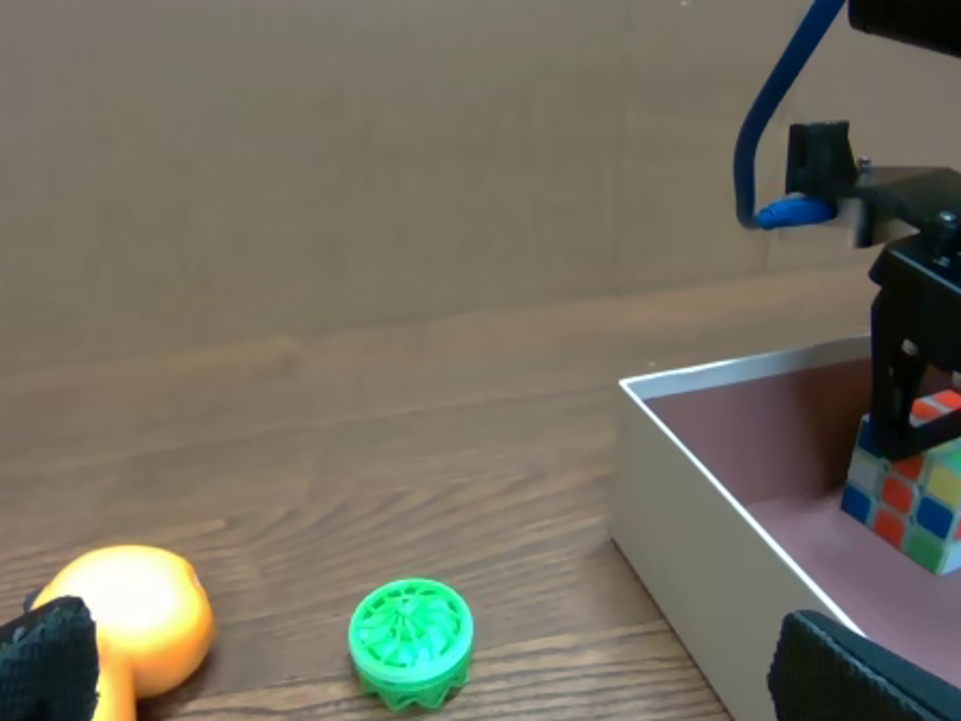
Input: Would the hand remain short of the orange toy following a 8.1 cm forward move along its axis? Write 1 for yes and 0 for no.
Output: 1
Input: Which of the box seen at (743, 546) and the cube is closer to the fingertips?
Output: The box
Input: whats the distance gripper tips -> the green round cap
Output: Approx. 19.9 cm
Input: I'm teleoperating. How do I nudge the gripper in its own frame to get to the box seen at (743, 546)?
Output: 10.3 cm to the right; 7.9 cm down; 11.5 cm forward
